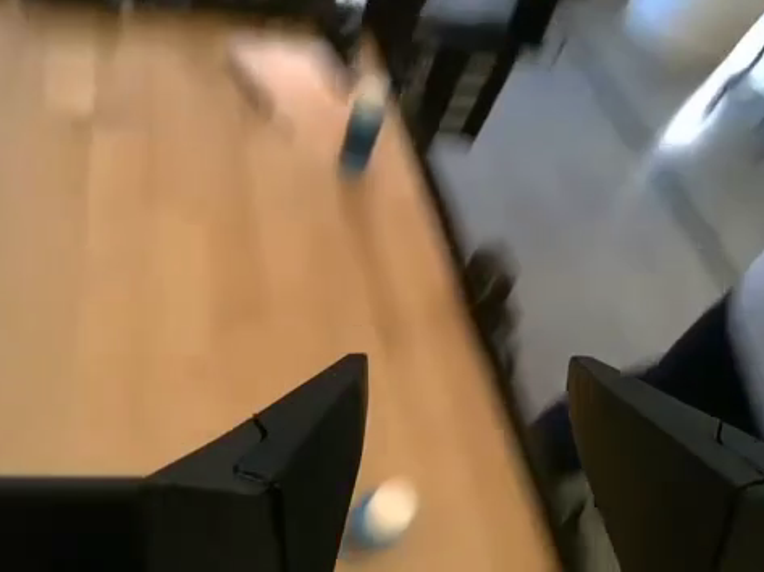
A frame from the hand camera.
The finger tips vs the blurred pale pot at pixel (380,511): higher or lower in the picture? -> In the picture, the finger tips appear higher than the blurred pale pot at pixel (380,511).
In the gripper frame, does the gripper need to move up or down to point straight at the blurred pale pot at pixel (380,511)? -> Move down.
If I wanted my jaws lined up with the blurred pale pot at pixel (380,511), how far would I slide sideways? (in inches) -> Just about 1.3 in to the left.
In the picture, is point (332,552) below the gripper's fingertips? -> Yes.
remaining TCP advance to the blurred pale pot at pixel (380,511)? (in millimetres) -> 145 mm forward.
